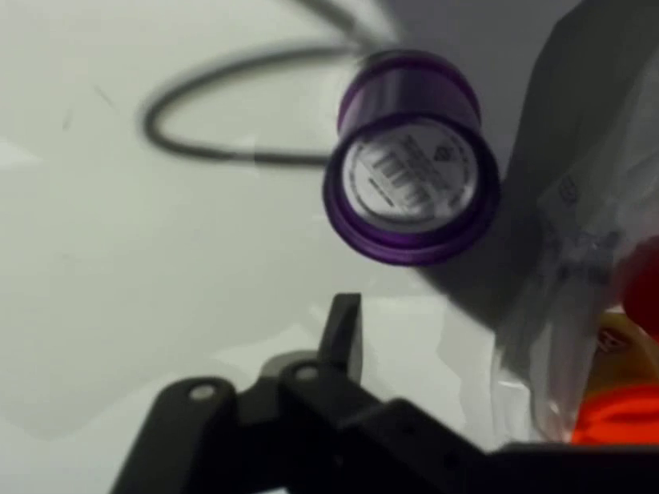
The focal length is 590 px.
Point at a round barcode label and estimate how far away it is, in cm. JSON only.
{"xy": [410, 177], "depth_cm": 15.3}
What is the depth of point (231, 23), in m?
0.186
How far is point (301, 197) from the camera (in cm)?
22.2
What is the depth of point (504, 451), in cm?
9.7
